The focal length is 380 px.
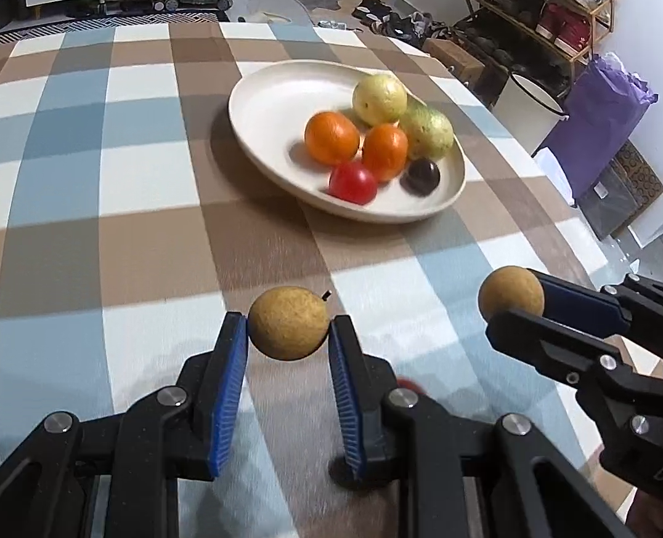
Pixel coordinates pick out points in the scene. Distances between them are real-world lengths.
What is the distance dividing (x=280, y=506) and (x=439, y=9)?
245.1cm

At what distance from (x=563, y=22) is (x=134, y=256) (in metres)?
1.563

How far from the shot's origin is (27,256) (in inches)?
6.60

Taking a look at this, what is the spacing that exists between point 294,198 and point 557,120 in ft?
4.047

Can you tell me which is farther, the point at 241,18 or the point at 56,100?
the point at 241,18

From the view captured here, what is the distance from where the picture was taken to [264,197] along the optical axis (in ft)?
0.805

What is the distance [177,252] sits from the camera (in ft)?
0.668

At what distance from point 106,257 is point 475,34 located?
1.774 meters

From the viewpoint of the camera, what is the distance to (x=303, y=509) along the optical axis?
0.151 m

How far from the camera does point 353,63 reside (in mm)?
405

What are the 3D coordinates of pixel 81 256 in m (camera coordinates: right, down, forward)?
(-0.140, -0.004, 0.181)

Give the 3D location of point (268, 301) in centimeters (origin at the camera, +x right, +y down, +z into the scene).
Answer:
(-2.0, 1.1, 11.9)

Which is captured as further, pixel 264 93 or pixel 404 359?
pixel 264 93

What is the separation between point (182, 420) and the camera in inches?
3.01

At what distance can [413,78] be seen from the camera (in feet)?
1.401

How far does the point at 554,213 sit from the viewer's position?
352 millimetres

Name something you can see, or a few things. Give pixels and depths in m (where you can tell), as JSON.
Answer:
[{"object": "checked tablecloth", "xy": [52, 211], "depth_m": 0.188}, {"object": "cream plate", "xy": [262, 112], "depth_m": 0.281}, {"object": "stem", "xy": [327, 295]}, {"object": "purple bag", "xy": [601, 119], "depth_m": 0.995}]

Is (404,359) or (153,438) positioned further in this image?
(404,359)
